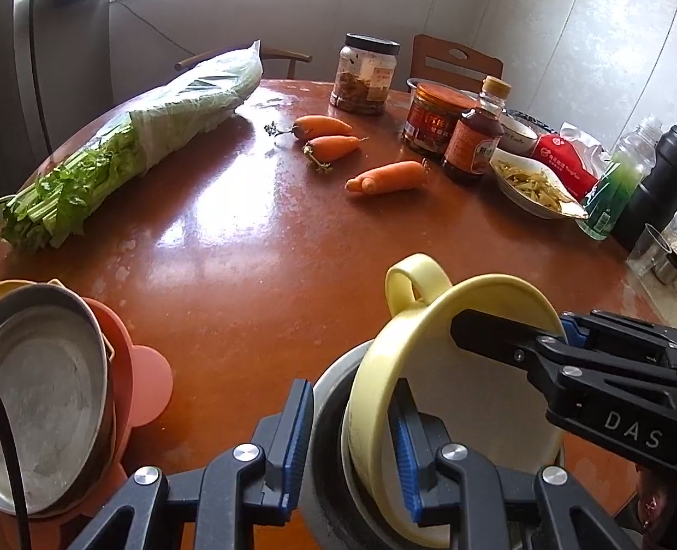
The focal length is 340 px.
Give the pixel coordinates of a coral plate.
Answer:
(144, 379)

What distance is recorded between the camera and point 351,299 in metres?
0.251

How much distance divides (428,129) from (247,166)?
25.3 cm

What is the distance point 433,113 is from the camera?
412 mm

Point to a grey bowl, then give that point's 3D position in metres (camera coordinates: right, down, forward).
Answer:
(335,510), at (-0.002, 0.100, 0.117)

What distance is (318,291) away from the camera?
0.251 m

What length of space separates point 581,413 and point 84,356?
0.749 ft

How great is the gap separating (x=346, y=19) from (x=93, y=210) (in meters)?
1.267

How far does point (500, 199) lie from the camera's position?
0.419 m

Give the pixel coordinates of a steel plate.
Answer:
[29,401]

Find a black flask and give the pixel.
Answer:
(663, 183)

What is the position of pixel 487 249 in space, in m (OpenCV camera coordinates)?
(0.157, -0.029, 0.331)

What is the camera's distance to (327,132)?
0.415 meters

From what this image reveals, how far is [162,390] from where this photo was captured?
0.152m

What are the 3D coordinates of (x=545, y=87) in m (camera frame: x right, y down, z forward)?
(0.741, -0.711, 0.918)

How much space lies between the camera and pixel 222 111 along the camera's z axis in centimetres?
38.4

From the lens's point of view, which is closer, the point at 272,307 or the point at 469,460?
the point at 469,460

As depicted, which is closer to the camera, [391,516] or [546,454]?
[391,516]

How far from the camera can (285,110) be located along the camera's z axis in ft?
1.624

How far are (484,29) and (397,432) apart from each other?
1.672m

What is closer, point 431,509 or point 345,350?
point 431,509

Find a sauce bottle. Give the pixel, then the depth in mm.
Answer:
[471, 145], 376 mm

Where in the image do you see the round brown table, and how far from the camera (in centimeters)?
(248, 248), 26.8 centimeters
